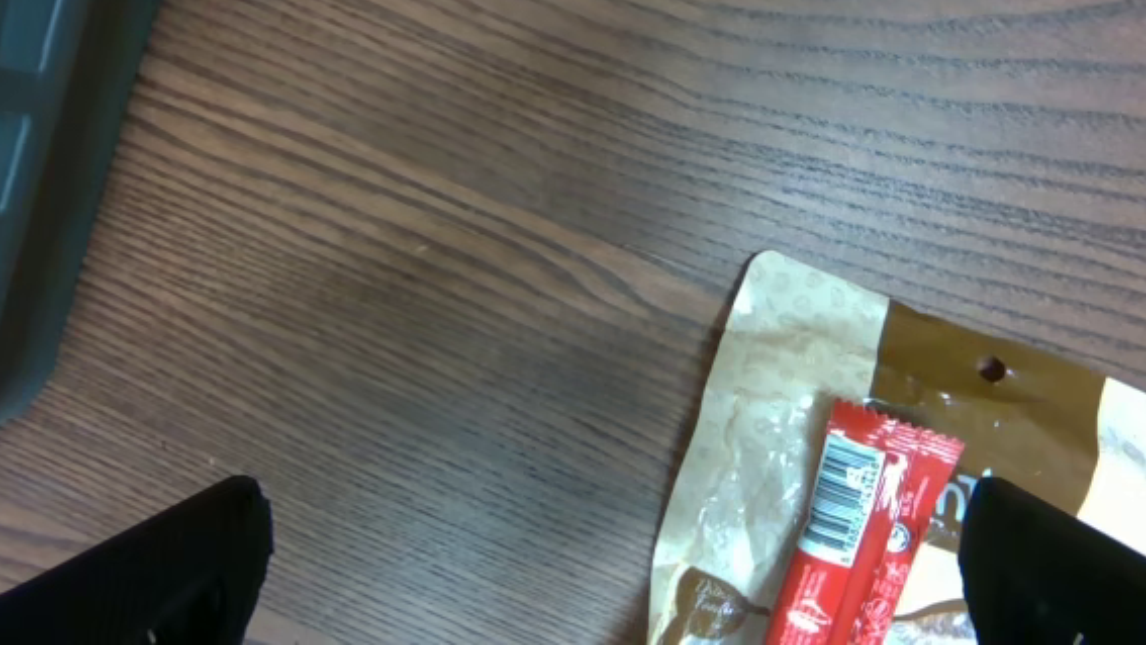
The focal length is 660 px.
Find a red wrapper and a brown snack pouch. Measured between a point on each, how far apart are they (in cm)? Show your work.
Red wrapper: pixel (884, 462), depth ≈ 17.1 cm
Brown snack pouch: pixel (1060, 429), depth ≈ 18.8 cm
Difference across the image ≈ 5.9 cm
Depth difference = 18.8 − 17.1 = 1.7 cm
Distance = √(difference across the image² + depth difference²) = √(5.9² + 1.7²) = 6.1 cm
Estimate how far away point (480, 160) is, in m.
0.20
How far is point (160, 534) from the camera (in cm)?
7.3
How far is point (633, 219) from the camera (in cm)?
19.9
